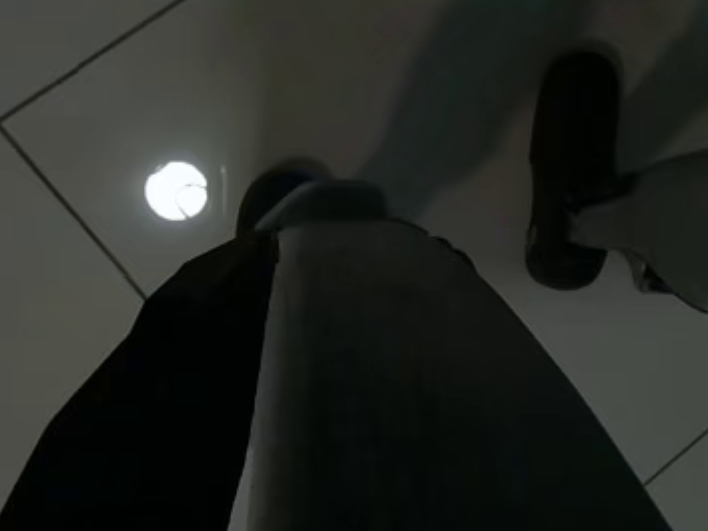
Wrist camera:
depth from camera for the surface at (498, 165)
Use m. The surface at (498, 165) sits about 0.584 m away.
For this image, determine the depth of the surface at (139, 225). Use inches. The depth is 22.2 in.
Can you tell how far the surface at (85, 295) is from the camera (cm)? Roughly 57.3 cm.
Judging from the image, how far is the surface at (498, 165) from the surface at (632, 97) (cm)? It's about 11.7 cm.
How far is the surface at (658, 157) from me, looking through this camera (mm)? Looks like 604 mm.
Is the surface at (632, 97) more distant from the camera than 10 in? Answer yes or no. Yes.
